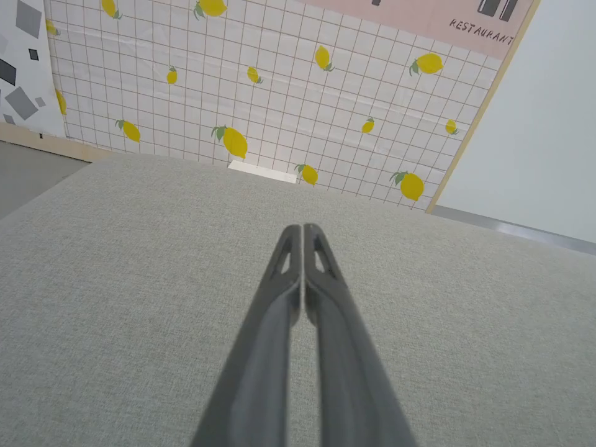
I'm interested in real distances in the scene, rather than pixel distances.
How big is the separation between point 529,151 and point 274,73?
0.963m

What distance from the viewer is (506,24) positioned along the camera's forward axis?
29.02 inches

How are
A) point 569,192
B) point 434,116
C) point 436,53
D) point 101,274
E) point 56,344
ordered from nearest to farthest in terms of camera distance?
point 56,344 < point 101,274 < point 436,53 < point 434,116 < point 569,192

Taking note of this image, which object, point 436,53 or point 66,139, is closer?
point 436,53

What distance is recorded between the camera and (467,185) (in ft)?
3.877

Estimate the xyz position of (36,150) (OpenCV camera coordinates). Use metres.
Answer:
(-0.964, -0.268, 1.045)

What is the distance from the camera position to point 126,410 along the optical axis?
0.183 metres

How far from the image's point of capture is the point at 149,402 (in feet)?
0.621

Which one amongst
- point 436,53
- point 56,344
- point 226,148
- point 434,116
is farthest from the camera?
point 226,148

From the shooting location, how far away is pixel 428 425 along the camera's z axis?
0.215 meters

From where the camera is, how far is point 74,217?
0.316 m

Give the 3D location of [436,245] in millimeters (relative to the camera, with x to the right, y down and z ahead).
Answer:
(184, 29, 407)

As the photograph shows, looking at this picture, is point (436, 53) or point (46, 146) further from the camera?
point (46, 146)

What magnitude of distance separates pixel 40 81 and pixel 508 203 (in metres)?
1.734

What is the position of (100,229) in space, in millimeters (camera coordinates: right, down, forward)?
(-205, 6, 305)

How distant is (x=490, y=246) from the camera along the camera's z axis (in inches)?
17.56

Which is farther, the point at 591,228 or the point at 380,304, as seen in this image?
the point at 591,228

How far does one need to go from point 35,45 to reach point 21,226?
2.960ft

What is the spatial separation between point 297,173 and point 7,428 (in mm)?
907

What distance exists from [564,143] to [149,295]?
1405 mm

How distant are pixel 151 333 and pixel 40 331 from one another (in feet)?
0.253

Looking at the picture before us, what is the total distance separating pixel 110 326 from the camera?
22.3 cm

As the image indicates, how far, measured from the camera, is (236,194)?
411 mm
